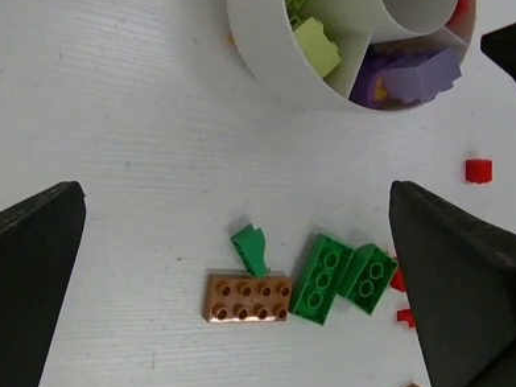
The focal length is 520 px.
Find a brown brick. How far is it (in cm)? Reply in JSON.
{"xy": [248, 299], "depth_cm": 36.6}
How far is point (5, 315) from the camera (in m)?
0.106
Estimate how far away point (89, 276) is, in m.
0.324
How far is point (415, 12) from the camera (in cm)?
30.4
